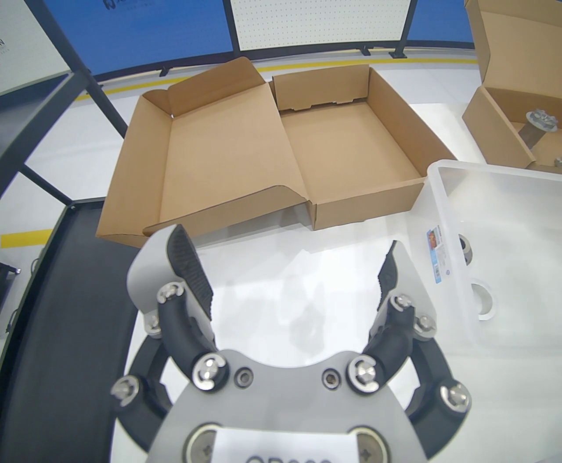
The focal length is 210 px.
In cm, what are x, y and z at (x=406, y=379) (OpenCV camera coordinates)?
(13.5, 15.3, 20.8)

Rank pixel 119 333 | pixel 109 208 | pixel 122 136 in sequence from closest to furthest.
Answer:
pixel 109 208 → pixel 119 333 → pixel 122 136

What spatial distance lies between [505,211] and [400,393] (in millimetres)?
281

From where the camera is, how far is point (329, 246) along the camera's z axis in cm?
28.3

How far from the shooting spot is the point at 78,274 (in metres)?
0.321

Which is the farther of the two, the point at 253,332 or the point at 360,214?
the point at 360,214

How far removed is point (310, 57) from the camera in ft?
4.963

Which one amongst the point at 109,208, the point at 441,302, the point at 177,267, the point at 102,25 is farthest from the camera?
the point at 102,25

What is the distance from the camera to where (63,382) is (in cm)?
24.4

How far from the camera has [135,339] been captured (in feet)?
0.833

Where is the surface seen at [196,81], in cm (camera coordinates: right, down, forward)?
(-14.3, -26.9, 36.1)

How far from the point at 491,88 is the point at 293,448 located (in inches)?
23.93

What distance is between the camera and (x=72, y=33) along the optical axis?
1132 mm

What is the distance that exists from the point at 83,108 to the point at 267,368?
2.010 meters

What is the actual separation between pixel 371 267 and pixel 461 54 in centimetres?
241.1

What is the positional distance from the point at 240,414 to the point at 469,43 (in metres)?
2.651

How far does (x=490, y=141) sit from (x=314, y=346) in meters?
0.440

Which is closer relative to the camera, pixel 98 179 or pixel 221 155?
pixel 221 155

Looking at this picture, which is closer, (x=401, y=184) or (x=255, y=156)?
(x=401, y=184)

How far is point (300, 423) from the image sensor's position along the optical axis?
5.1cm

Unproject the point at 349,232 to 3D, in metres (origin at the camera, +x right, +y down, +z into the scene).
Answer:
(0.100, -0.001, 0.290)

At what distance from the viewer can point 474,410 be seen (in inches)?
7.44

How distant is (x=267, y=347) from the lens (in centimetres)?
23.4
